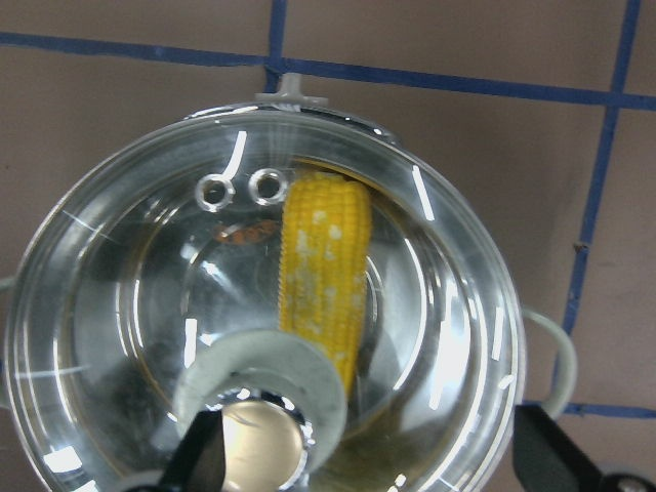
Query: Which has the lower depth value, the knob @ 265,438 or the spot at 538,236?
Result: knob @ 265,438
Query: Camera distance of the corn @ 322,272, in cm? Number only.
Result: 25.8
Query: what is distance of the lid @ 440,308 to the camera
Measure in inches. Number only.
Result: 11.3
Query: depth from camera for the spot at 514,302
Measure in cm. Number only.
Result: 22.2
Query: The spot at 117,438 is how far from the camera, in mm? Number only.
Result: 255
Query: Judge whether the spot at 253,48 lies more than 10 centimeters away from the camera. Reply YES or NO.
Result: YES
